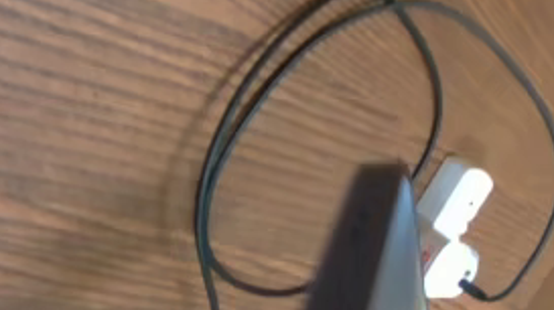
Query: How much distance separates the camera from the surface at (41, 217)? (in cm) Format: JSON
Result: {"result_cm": 32.7}
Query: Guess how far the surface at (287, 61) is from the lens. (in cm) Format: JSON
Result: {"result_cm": 36.8}
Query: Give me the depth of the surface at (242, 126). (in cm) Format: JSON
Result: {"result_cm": 36.8}
